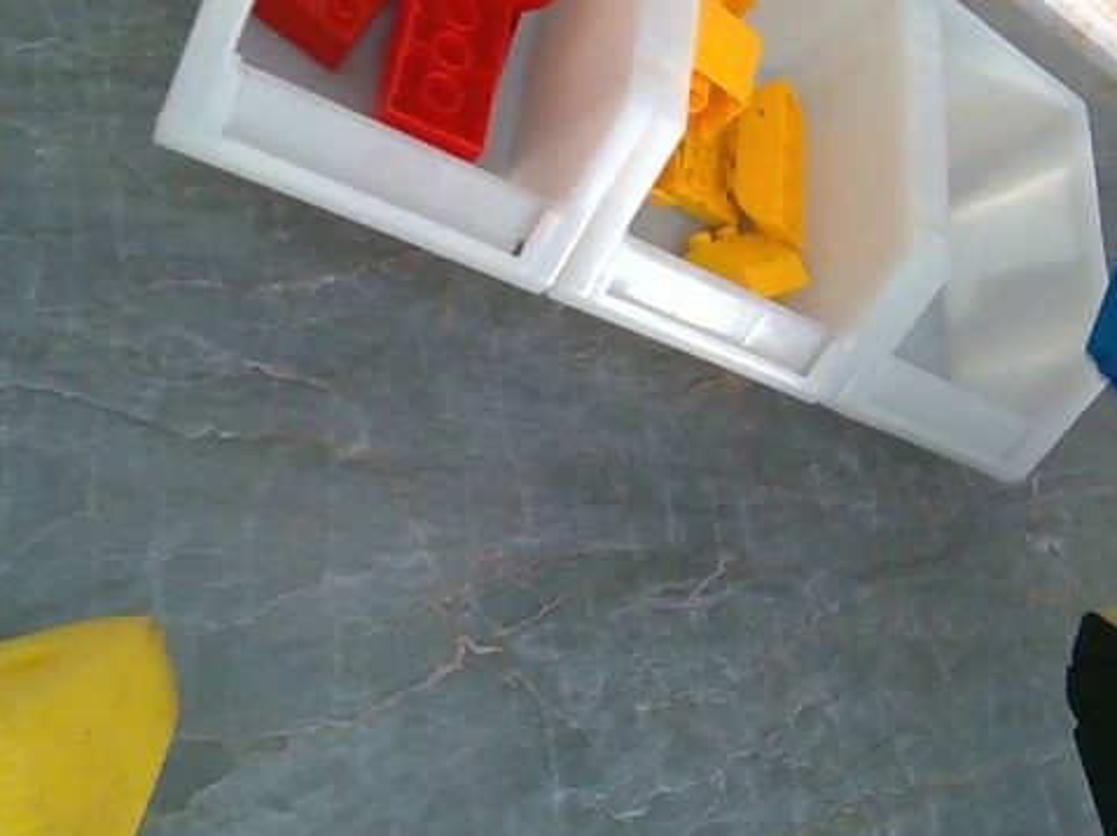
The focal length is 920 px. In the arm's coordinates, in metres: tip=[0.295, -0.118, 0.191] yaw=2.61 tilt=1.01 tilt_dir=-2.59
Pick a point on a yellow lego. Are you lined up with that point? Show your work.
Yellow lego: at (772, 124)
Going straight down, the gripper lands at: (199, 683)
Gap right in the picture: about 0.173 m
Gap up in the picture: about 0.205 m
Picture right, in the arm's axes = (cos(yaw), sin(yaw)) = (cos(2.61), sin(2.61)) = (-0.862, 0.507)
Picture up, in the arm's axes = (-sin(yaw), cos(yaw)) = (-0.507, -0.862)
Move = gap right * picture right + gap up * picture up = 0.173 * (-0.862, 0.507) + 0.205 * (-0.507, -0.862) = (-0.253, -0.089) m
Goal = tip + move = (0.295, -0.118) + (-0.253, -0.089) = (0.042, -0.207) m
Length of the move = sqrt((-0.253)^2 + (-0.089)^2) = 0.268 m
Lined up (within 0.02 m)? 0.268 >= 0.02, so no
